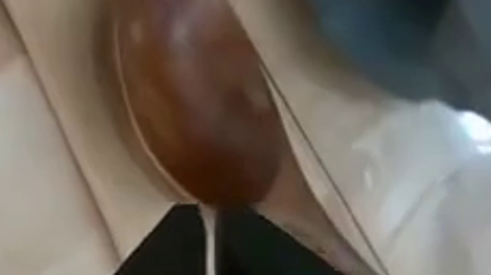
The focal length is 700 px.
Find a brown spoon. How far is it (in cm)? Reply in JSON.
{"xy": [185, 71], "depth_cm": 14.6}
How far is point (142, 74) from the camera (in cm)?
14.6
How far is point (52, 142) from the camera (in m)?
0.159
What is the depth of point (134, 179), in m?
0.170
